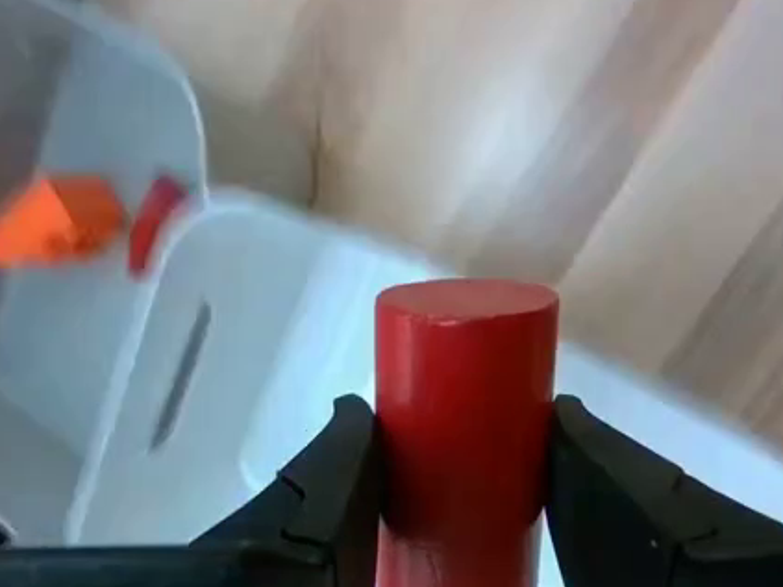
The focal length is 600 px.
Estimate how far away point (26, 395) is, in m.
0.280
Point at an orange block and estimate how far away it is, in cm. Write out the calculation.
Pixel: (56, 224)
Edge pixels: (44, 177), (51, 264)
Apparent size = sqrt((51 - 44)^2 + (264 - 177)^2) = 87 px
Real size: about 3.4 cm
Distance = focal length * real size / apparent size = 600 * 3.4 / 87 = 23.4 cm
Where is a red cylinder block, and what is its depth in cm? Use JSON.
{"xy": [463, 328], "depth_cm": 8.3}
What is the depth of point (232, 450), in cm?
24.3
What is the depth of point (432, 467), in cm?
8.7
